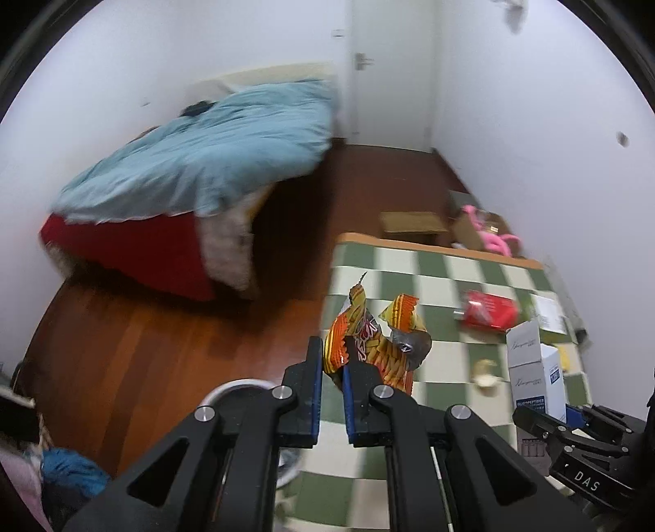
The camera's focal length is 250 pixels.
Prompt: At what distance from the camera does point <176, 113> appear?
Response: 73.2 inches.

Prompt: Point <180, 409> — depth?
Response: 27.2 inches.

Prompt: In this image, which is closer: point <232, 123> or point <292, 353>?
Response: Point <292, 353>.

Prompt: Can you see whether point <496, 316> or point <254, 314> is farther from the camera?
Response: Point <254, 314>.

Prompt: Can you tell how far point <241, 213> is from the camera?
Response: 28.1 inches.

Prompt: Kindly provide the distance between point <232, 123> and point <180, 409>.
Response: 58.5 inches.

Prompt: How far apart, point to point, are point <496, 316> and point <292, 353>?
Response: 27.1 inches.

